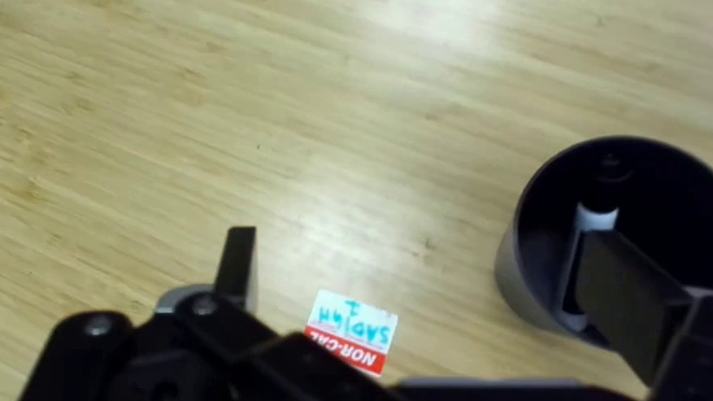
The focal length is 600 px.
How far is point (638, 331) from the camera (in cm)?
13.3
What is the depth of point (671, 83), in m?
0.36
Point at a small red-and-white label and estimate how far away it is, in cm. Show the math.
Pixel: (352, 326)
Opposite edges: (309, 317), (390, 346)
Span in the image = √((390 - 309)² + (346 - 317)²) = 86 px
Real span ≈ 5.1 cm
Depth = focal length · real span / span in the image = 600 · 5.1 / 86 = 35.6 cm
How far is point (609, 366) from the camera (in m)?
0.33
